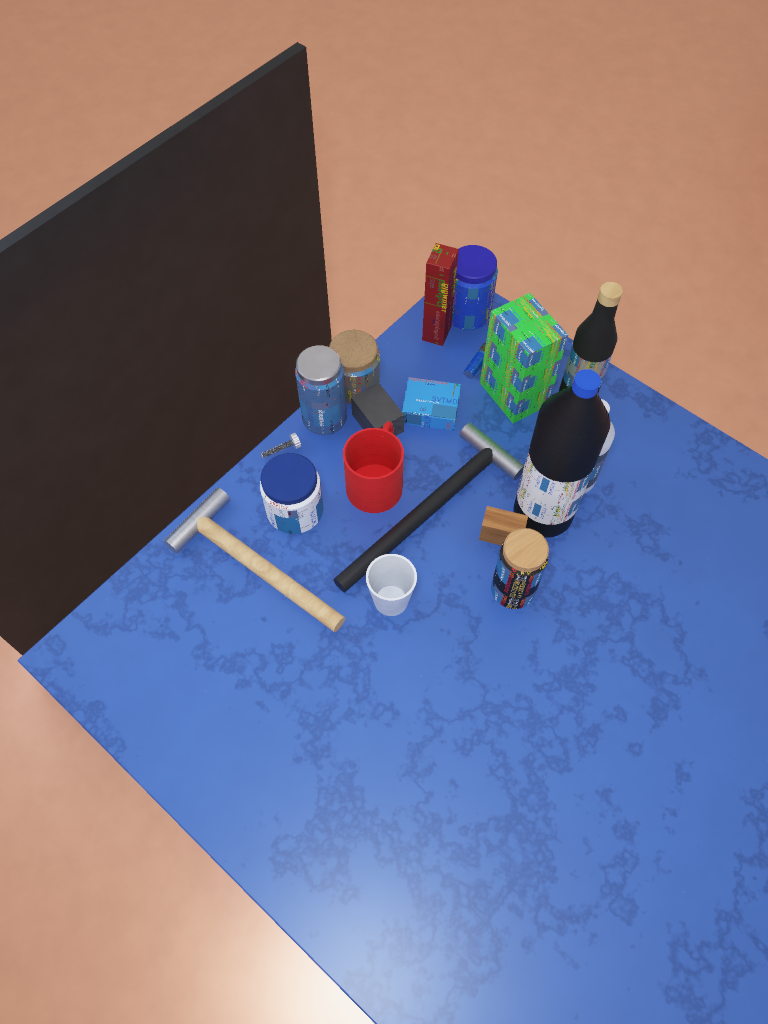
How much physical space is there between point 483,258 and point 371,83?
1.84 metres

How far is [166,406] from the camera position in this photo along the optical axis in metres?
1.64

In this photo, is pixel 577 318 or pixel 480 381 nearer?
pixel 480 381

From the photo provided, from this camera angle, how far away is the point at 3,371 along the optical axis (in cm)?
126.8

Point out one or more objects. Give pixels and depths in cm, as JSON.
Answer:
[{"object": "box", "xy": [522, 356], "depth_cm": 118.4}, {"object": "jar", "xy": [291, 493], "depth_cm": 114.0}]

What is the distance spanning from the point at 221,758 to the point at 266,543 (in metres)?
0.31

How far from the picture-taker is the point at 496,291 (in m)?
2.38

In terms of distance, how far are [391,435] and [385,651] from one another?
0.30 m

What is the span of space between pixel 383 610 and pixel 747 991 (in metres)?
0.60

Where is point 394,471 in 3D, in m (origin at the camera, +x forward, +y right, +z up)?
(1.157, 0.014, 0.056)

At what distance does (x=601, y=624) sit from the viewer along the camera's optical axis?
45.34 inches

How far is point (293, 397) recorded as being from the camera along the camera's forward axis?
2.01 meters

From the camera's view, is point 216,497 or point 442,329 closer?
point 216,497

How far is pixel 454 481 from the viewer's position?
1233mm

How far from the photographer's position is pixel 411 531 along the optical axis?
47.36 inches

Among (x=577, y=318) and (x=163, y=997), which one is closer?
(x=163, y=997)

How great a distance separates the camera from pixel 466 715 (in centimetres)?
109.2

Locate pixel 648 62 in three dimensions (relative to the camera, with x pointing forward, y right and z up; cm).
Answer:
(287.6, 90.3, 153.5)
